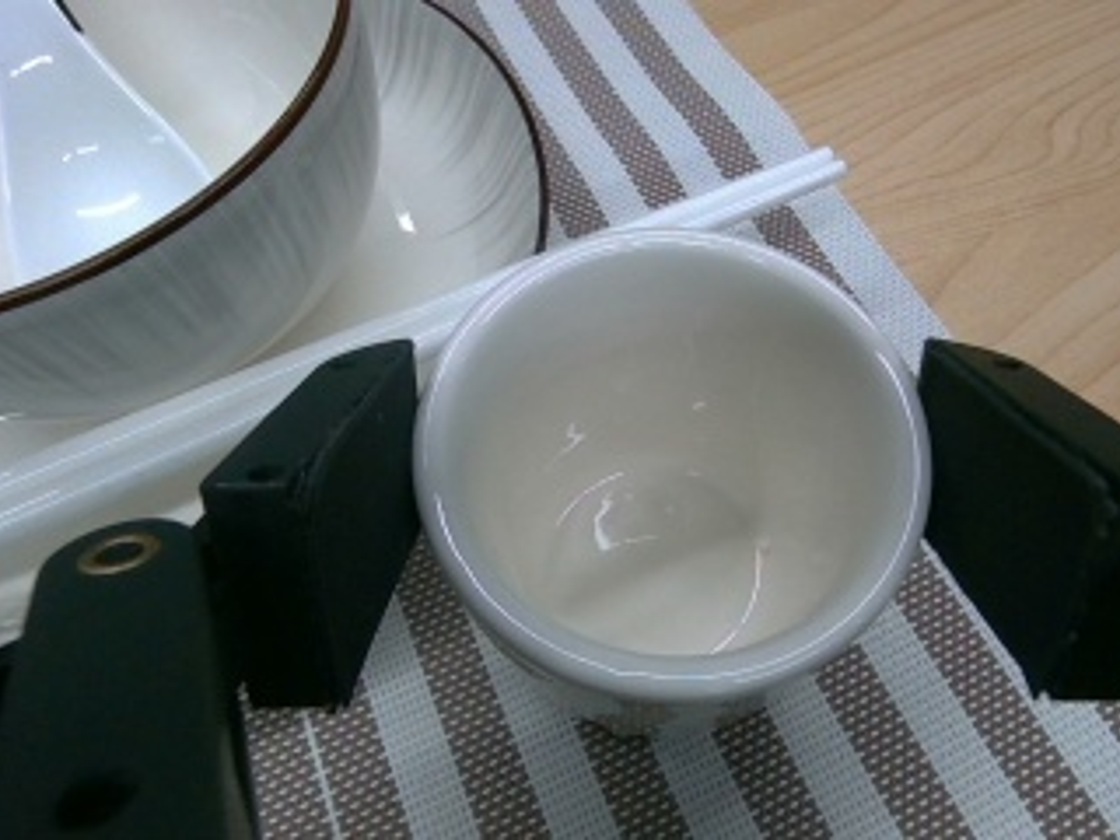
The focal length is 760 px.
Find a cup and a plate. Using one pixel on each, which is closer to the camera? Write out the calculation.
Cup: pixel (670, 456), depth ≈ 13.7 cm
Plate: pixel (456, 222), depth ≈ 18.6 cm
Comparison: 13.7 < 18.6
Closer: cup
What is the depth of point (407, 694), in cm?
14.6
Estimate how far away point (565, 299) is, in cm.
10.5
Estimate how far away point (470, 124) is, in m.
0.186
